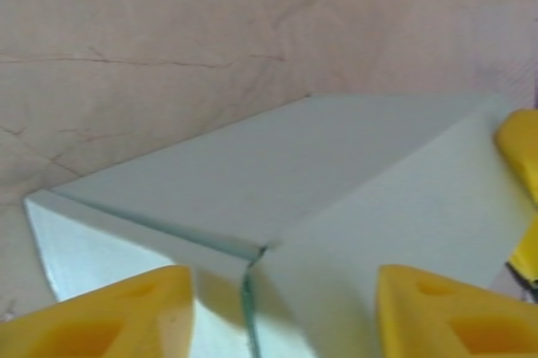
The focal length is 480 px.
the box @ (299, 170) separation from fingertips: 1.9 inches
